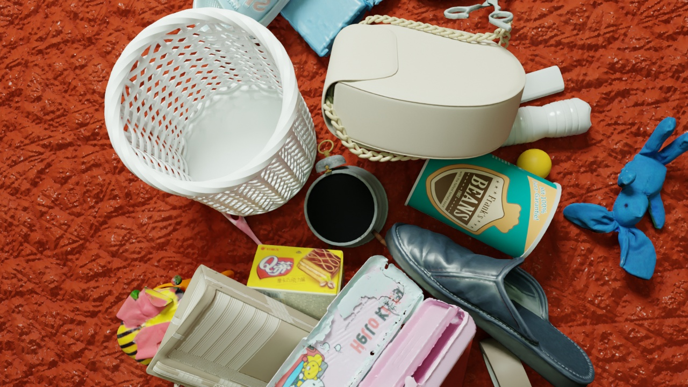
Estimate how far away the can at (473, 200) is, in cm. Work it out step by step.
Opposite edges: (422, 167), (548, 227)
Physical size ≈ 16.2 cm
Size in the image = sqrt((548 - 422)^2 + (227 - 167)^2) = 140 px
Focal length ≈ 490 px
Depth = focal length * physical size / size in the image = 490 * 16.2 / 140 = 56.7 cm
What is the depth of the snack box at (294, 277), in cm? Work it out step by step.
Opposite edges: (246, 283), (341, 283)
Physical size ≈ 11.4 cm
Size in the image = 341 - 246 = 95 px
Depth = focal length * physical size / size in the image = 490 * 11.4 / 95 = 58.8 cm
